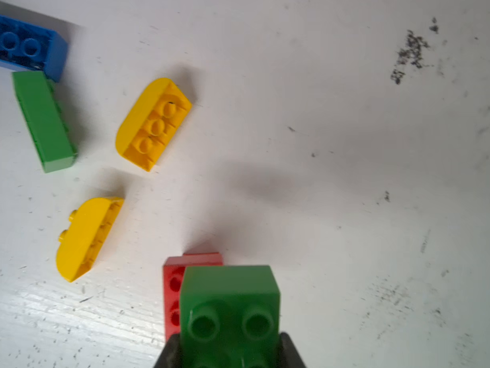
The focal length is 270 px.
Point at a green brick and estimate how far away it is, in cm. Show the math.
Pixel: (229, 297)
Endpoints: (182, 351), (276, 351)
Size in pixels = 276 − 182 = 94 px
True size ≈ 2.9 cm
Distance from the camera = focal length × true size / size in pixels = 270 × 2.9 / 94 = 8.3 cm
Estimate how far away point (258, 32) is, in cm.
23.6
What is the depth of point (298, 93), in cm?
23.9
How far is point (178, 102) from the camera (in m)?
0.214
